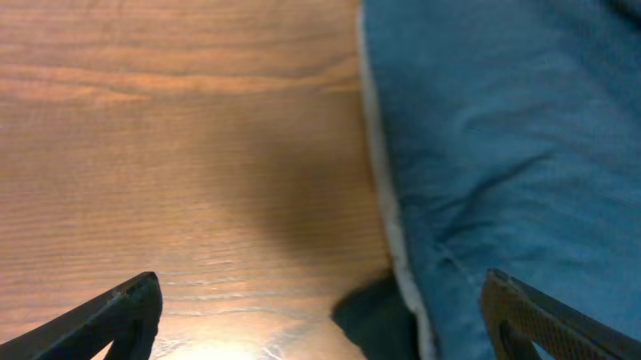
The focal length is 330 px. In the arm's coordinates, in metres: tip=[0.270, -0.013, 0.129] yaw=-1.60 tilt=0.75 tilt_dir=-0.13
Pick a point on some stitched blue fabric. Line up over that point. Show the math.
Stitched blue fabric: at (508, 74)
Where the gripper would land: (299, 291)
Gap right in the picture ≈ 0.179 m
Gap up in the picture ≈ 0.182 m
Picture right, in the arm's axes = (cos(yaw), sin(yaw)) = (cos(-1.60), sin(-1.60)) = (-0.029, -1.000)
Picture up, in the arm's axes = (-sin(yaw), cos(yaw)) = (1.000, -0.029)
Move = gap right * picture right + gap up * picture up = 0.179 * (-0.029, -1.000) + 0.182 * (1.000, -0.029) = (0.177, -0.184) m
Goal = tip + move = (0.270, -0.013) + (0.177, -0.184) = (0.447, -0.197) m
Distance to move = sqrt(0.177^2 + (-0.184)^2) = 0.255 m
Lined up to begin with (within 0.02 m)? 0.255 >= 0.02, so no
